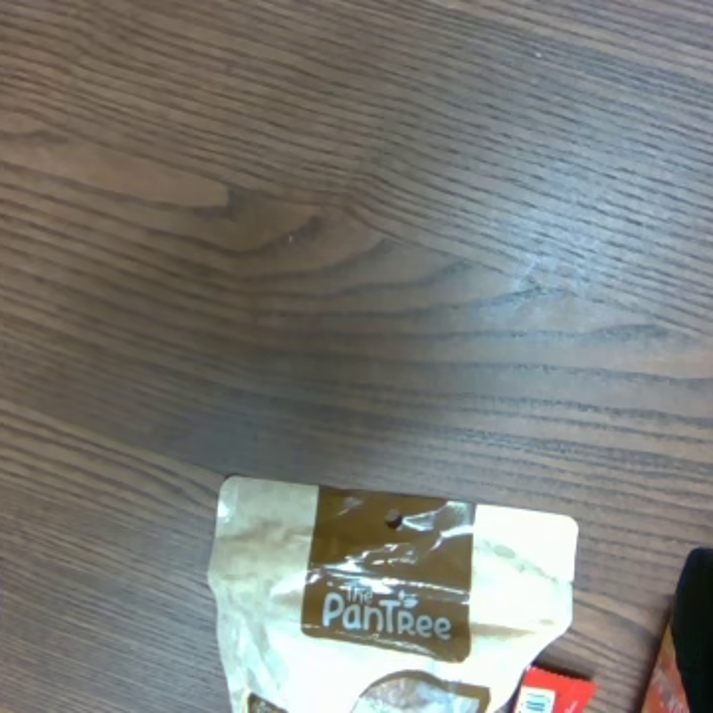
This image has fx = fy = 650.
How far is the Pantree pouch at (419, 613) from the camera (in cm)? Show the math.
Real size ≈ 15.3 cm
Edges: (214, 592), (565, 629)
Size in the image = √((565 − 214)² + (629 − 592)²) = 353 px
Depth = focal length × real size / size in the image = 650 × 15.3 / 353 = 28.2 cm
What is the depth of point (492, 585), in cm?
27.3
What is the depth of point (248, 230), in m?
0.270
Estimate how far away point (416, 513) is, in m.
0.280
